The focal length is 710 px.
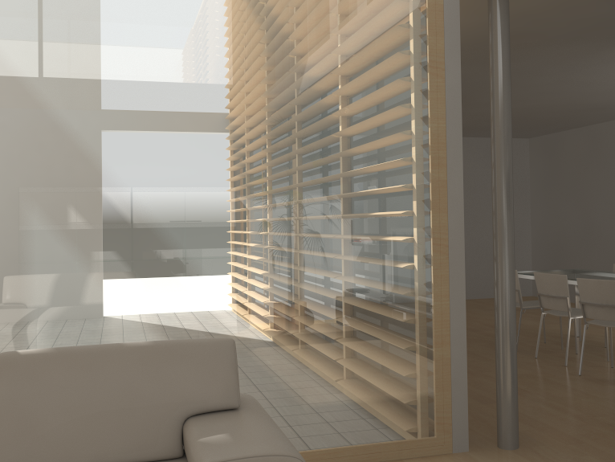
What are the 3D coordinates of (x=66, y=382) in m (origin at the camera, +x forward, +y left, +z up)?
(2.68, 0.89, -0.56)

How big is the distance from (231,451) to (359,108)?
214 centimetres

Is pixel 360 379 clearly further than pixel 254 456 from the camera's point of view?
Yes

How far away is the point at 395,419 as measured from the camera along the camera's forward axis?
12.9 feet

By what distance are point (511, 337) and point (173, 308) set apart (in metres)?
1.89

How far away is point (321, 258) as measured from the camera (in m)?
3.81

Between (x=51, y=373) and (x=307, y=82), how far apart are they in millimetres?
1965

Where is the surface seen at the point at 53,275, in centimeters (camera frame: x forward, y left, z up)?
(347, 122, -21)

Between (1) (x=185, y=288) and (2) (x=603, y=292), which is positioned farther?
(2) (x=603, y=292)

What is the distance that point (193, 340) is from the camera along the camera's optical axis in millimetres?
2881

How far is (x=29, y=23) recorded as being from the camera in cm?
344

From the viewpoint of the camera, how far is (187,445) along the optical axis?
256 centimetres

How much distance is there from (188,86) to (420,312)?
1.75 metres

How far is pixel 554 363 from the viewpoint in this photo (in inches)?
253

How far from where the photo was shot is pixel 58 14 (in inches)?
136

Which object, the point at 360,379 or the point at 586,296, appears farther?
the point at 586,296

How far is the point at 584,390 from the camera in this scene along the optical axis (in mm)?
5377

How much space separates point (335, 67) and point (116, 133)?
3.94 feet

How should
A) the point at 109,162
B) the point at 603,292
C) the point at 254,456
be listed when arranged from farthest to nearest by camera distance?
the point at 603,292 → the point at 109,162 → the point at 254,456

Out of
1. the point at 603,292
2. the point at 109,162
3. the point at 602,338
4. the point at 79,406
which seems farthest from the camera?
the point at 602,338

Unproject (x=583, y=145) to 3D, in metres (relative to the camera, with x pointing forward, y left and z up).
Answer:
(10.65, -4.19, 1.30)

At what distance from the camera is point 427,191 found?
3968 mm

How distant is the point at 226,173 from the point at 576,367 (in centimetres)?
406
